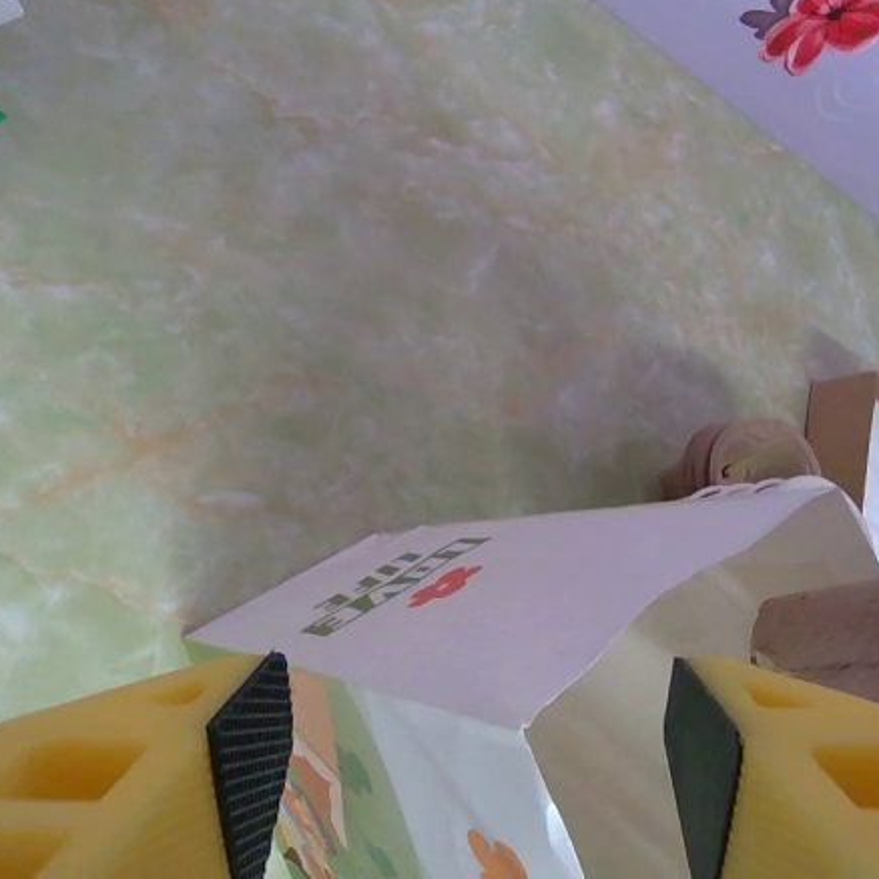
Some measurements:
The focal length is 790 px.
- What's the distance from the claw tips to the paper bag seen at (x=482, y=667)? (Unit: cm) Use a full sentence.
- Measured at the fingertips, my distance to the paper bag seen at (x=482, y=667) is 9.2cm.
